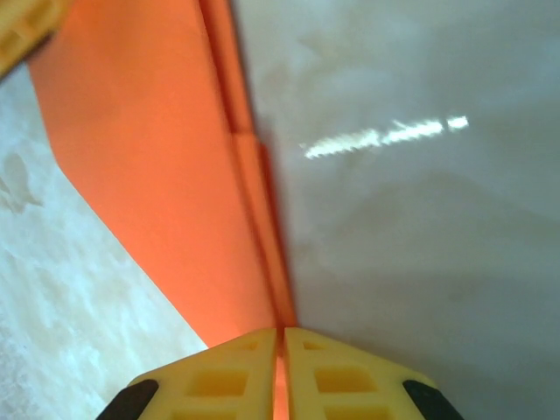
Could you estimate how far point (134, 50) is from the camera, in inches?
4 inches.

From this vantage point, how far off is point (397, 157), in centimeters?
I'd say 6 centimeters.

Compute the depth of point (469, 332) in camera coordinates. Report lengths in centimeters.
The depth is 7 centimeters.

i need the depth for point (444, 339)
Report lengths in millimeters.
It's about 69 millimeters away.

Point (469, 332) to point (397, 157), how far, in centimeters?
Roughly 4 centimeters.

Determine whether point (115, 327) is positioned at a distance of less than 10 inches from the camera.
Yes.

